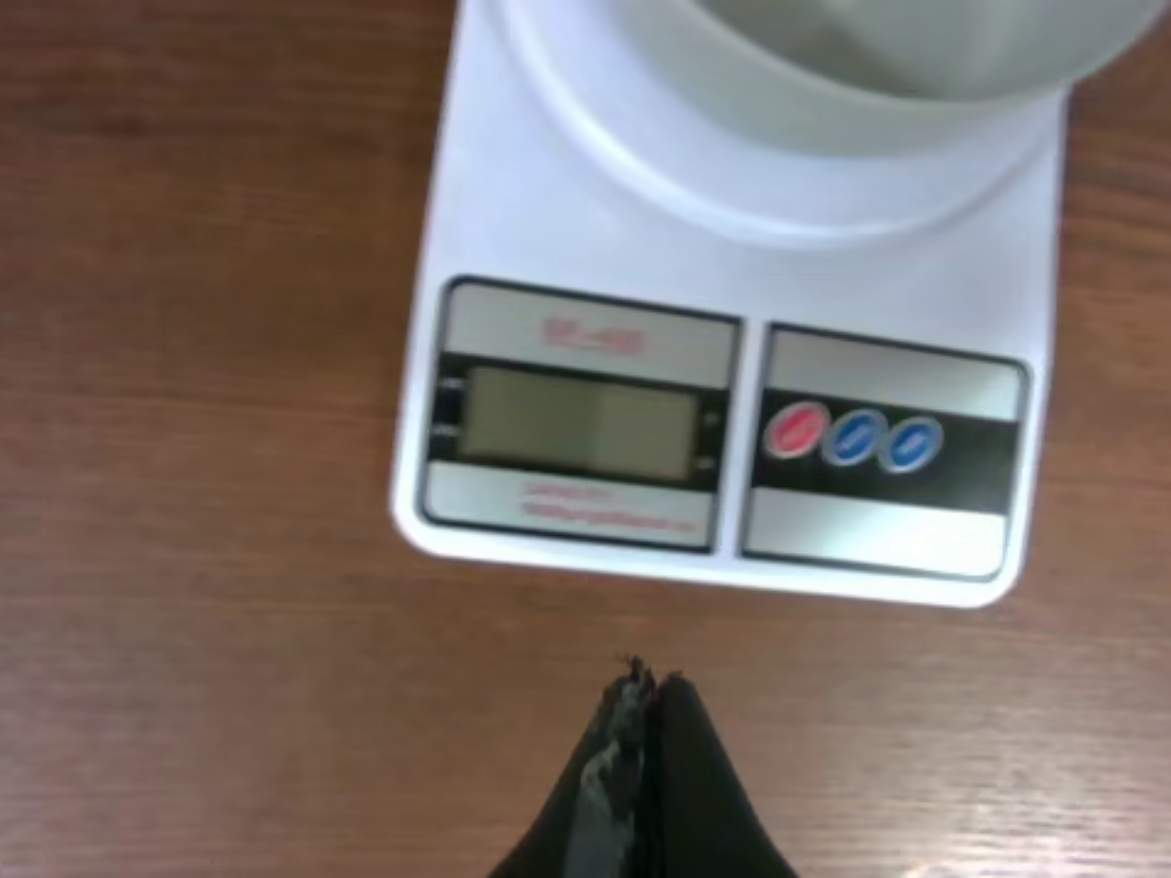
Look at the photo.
width across the display @ (603, 428) ... 0.8 inches
the display @ (603, 428) length estimate ... 2.0 inches
true distance the scale @ (728, 357) to the display @ (603, 428) ... 1.3 inches
the display @ (603, 428) camera depth ... 7.1 inches
